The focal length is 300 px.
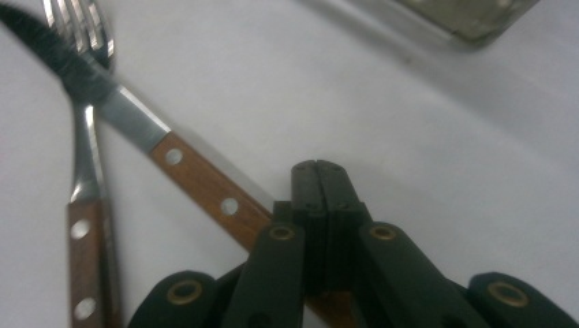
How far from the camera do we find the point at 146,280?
11.0cm

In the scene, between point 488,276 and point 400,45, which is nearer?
point 488,276

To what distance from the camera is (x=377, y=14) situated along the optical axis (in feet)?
0.404

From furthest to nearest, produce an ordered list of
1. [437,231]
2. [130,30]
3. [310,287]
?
[130,30]
[437,231]
[310,287]

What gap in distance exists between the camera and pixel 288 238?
66mm

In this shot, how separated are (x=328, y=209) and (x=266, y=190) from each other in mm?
43

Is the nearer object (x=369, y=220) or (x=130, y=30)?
(x=369, y=220)

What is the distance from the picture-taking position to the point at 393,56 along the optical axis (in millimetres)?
119

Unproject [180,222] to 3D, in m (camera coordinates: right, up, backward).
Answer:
(-0.041, -0.022, -0.113)

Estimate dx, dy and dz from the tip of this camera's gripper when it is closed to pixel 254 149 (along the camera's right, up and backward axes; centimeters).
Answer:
(-2.2, 1.2, -0.4)

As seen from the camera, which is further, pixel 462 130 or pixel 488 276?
pixel 462 130

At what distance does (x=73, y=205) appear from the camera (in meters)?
0.109

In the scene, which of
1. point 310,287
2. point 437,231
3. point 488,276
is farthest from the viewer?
point 437,231

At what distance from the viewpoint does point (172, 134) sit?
11.0 centimetres

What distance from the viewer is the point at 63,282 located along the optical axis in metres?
0.111

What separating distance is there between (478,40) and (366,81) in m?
0.046

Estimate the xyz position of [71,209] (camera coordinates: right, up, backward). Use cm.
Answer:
(-8.0, -1.7, -10.8)

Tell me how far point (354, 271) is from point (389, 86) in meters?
0.076

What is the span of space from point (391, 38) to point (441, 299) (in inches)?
4.10

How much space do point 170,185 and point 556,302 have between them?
0.468 ft

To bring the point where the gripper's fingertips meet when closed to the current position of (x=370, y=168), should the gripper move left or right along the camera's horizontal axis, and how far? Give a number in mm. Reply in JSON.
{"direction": "right", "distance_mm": 22}

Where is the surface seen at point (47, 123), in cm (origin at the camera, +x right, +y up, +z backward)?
(-10.1, 1.7, -12.3)

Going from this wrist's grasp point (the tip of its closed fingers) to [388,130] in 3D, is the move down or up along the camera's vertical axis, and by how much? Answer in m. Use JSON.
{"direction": "up", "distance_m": 0.019}

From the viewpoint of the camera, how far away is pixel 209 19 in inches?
5.02

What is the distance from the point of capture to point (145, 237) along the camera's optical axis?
113mm

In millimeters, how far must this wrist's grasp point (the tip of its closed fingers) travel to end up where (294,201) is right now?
36

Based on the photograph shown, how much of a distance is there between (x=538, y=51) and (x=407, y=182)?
75mm
